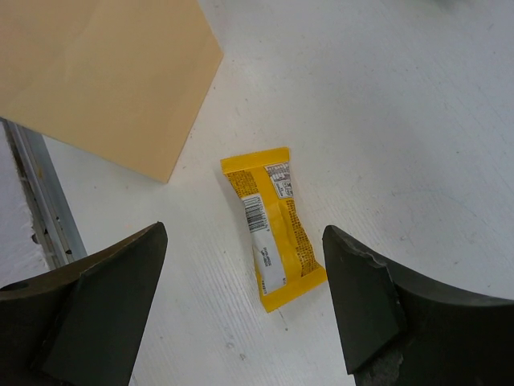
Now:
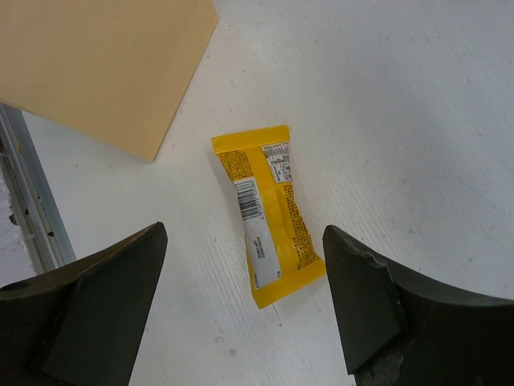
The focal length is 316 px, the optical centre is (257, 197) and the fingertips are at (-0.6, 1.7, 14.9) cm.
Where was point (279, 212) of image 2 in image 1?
[282, 224]
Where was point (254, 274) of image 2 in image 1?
[262, 281]
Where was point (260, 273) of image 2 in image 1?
[267, 280]
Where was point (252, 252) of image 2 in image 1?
[259, 261]
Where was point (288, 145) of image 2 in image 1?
[289, 165]
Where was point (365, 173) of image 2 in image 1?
[358, 188]
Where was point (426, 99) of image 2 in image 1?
[409, 121]
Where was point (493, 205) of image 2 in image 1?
[473, 213]
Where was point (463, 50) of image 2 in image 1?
[439, 79]
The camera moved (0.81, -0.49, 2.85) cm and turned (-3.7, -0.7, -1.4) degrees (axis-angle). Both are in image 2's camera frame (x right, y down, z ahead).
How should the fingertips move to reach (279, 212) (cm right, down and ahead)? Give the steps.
In image 1: (282, 224)
Lens distortion: small
Corrected for the turn = (282, 224) rotated by (3.7, 0.7, 1.4) degrees = (285, 204)
Disparity in y = 204 − 212 = -8 px, too small to triangulate
Depth by eye ≈ 24.1 cm
Right of the camera = (x − centre x) × depth ÷ focal length = (279 − 257) × 24.1 ÷ 316 = 1.7 cm
Down from the camera = (y − centre y) × depth ÷ focal length = (212 − 197) × 24.1 ÷ 316 = 1.1 cm
From the fingertips = (right, down, depth) − fingertips = (1.7, 1.1, 24.1) − (-0.6, 1.7, 14.9) = (2.3, -0.6, 9.2) cm
Between the fingers? no
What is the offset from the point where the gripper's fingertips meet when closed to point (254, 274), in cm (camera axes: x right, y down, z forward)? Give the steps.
In image 1: (262, 281)
Lens distortion: small
Corrected for the turn = (262, 281) rotated by (3.7, 0.7, 1.4) degrees = (264, 260)
Disparity in y = 260 − 274 = -14 px
Pixels from centre = 260 − 197 = 63 px
Depth = (focal length × move down − pixels from centre × move ahead) ÷ disparity = (316 × (-0.49) − 63 × 2.85) ÷ (-14) = (-154.84 − 179.55) ÷ (-14) = -334.39 ÷ (-14) = 23.9 cm
Right of the camera = (x − centre x) × depth ÷ focal length = (254 − 257) × 23.9 ÷ 316 = -0.2 cm
Down from the camera = (y − centre y) × depth ÷ focal length = (274 − 197) × 23.9 ÷ 316 = 5.8 cm
From the fingertips = (right, down, depth) − fingertips = (-0.2, 5.8, 23.9) − (-0.6, 1.7, 14.9) = (0.4, 4.1, 9.0) cm
Between the fingers? no
